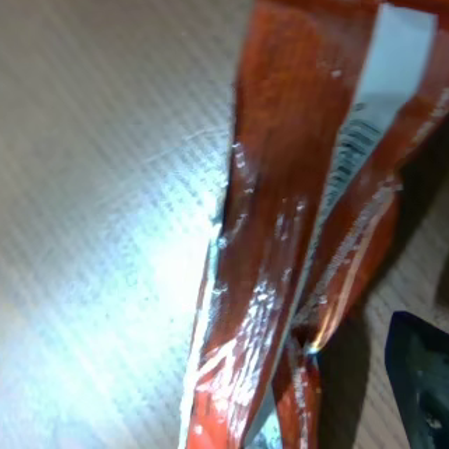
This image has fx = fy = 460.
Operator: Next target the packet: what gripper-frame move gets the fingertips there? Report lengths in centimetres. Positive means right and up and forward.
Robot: [3.5, 6.6, 0.8]
